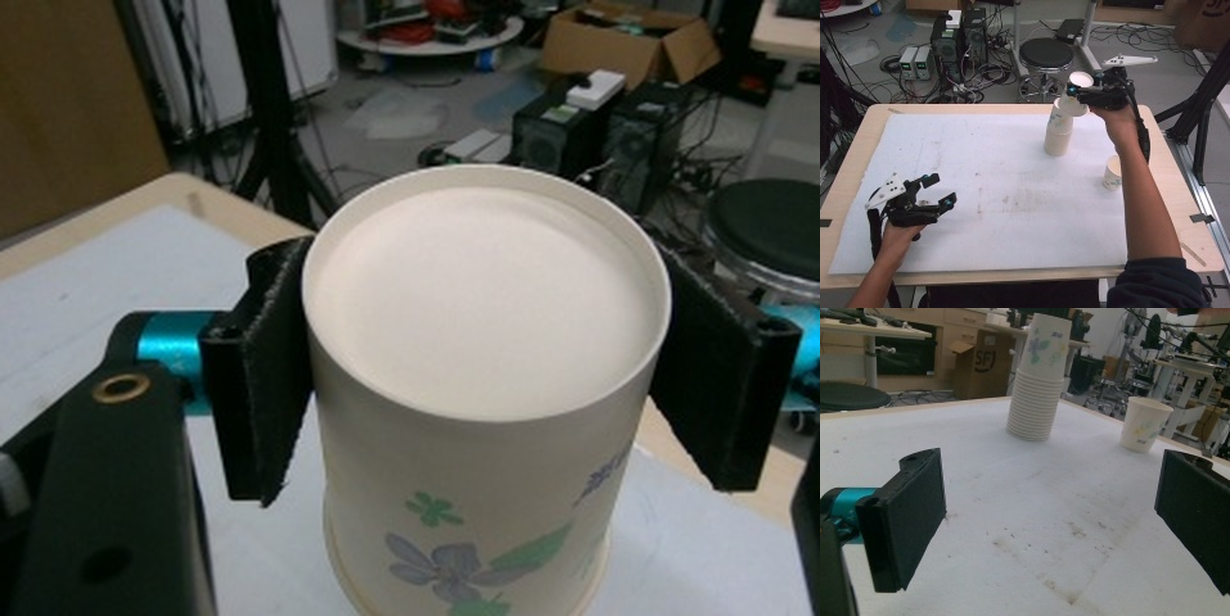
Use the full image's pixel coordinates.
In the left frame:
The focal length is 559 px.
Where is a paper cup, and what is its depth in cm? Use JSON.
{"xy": [482, 385], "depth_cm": 7.7}
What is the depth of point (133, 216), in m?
0.64
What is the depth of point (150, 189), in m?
0.69
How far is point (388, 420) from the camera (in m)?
0.08
